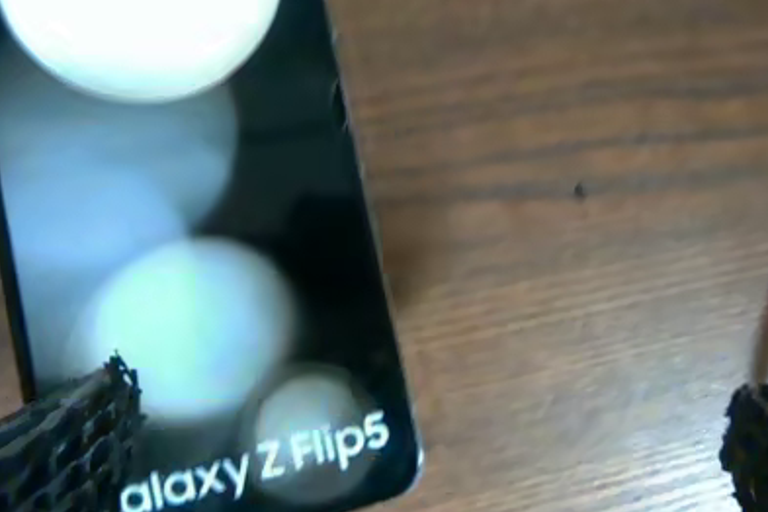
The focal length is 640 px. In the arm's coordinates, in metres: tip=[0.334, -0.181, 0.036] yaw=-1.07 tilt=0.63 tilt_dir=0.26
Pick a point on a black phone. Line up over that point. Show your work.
Black phone: at (155, 170)
Where the gripper would land: (410, 378)
Error right in the image ≈ -0.053 m
Error up in the image ≈ 0.041 m
Image right, in the arm's axes = (cos(yaw), sin(yaw)) = (cos(-1.07), sin(-1.07)) = (0.480, -0.877)
Image up, in the arm's axes = (-sin(yaw), cos(yaw)) = (0.877, 0.480)
Move = error right × image right + error up × image up = -0.053 × (0.480, -0.877) + 0.041 × (0.877, 0.480) = (0.011, 0.066) m
Target = tip + move = (0.334, -0.181) + (0.011, 0.066) = (0.345, -0.115) m
Length of the move = √(0.011² + 0.066²) = 0.067 m
Lined up already (within 0.02 m)? 0.067 ≥ 0.02, so no
